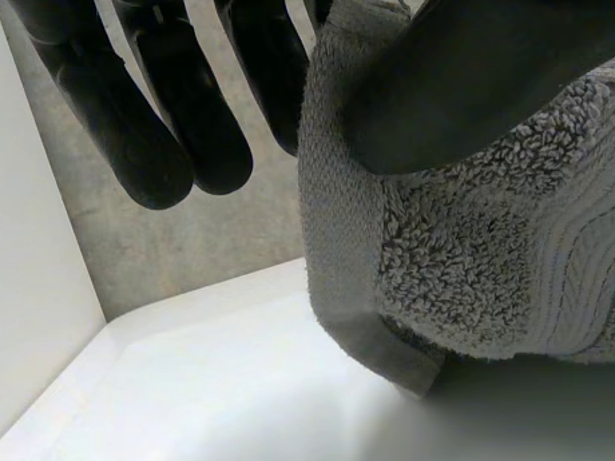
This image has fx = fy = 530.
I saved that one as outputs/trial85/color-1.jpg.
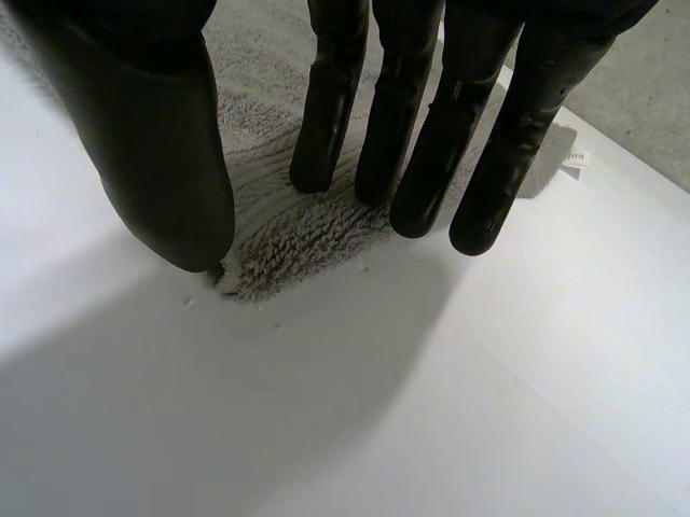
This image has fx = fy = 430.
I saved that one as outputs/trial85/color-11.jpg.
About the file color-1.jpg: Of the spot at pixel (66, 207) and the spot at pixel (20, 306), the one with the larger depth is the spot at pixel (66, 207).
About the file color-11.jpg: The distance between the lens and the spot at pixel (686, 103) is 507 mm.
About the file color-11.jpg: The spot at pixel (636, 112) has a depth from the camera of 536 mm.
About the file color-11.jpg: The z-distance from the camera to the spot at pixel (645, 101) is 527 mm.
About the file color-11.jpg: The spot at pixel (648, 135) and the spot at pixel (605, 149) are 71 mm apart.
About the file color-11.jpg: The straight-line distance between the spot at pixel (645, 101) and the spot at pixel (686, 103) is 41 mm.
